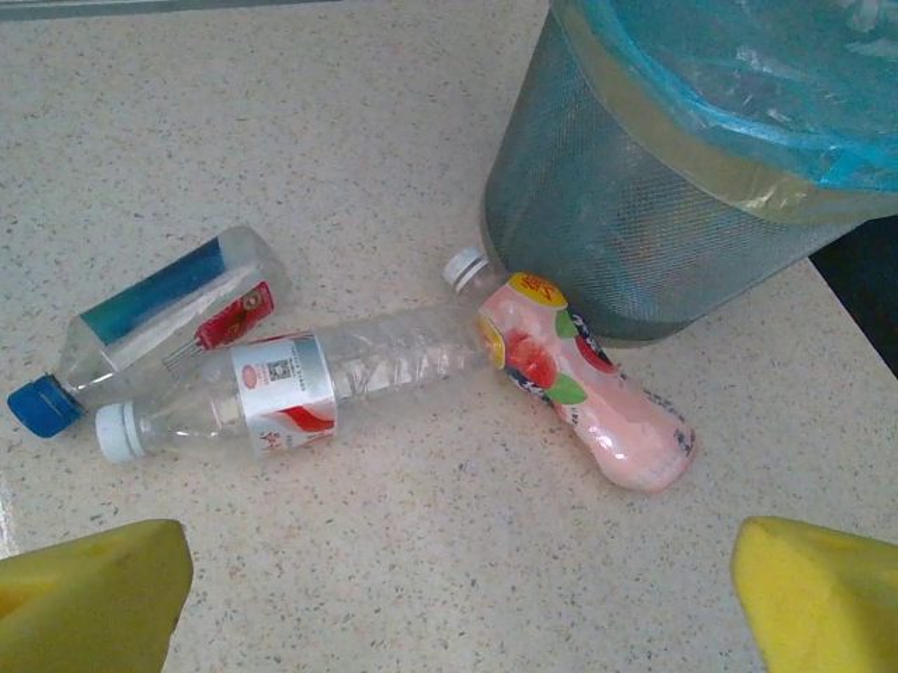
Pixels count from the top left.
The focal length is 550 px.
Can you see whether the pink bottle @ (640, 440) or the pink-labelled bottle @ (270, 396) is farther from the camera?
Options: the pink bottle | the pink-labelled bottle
the pink bottle
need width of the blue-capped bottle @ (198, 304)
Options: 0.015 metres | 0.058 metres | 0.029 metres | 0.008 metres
0.058 metres
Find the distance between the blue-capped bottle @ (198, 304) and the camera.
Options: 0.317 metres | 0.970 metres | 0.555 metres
0.317 metres
